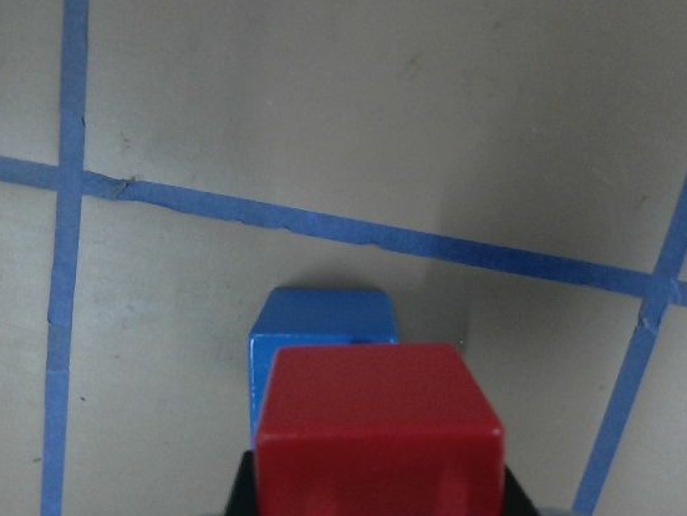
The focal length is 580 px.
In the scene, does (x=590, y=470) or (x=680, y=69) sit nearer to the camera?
(x=680, y=69)

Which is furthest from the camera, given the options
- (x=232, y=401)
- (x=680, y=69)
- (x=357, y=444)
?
(x=232, y=401)

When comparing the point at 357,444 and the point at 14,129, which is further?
the point at 14,129

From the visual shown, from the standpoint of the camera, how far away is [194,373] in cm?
24.4

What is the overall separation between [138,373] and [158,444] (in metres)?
0.035

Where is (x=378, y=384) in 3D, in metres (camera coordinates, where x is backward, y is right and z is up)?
(-0.142, 0.009, -0.031)

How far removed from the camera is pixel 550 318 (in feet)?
0.771

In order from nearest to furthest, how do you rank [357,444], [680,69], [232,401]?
1. [357,444]
2. [680,69]
3. [232,401]

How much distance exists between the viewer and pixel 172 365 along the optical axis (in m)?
0.244

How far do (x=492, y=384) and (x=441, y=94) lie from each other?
119 mm

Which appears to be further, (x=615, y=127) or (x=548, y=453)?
(x=548, y=453)

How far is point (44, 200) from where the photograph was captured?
8.95 inches

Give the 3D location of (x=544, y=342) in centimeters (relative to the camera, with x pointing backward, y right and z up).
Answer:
(-23.8, 8.2, -3.4)

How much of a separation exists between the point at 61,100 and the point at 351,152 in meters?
0.112

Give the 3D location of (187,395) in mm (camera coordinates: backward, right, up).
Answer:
(-247, -68, -59)

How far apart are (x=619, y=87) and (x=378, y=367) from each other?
0.142 metres

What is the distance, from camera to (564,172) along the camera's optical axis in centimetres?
22.1

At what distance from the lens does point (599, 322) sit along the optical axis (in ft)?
0.771

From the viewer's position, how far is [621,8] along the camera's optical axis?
20.7cm

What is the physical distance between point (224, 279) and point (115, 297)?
0.047 m

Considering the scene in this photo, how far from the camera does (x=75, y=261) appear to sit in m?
0.233

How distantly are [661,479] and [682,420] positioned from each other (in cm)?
2.9

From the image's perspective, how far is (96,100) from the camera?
0.714 ft
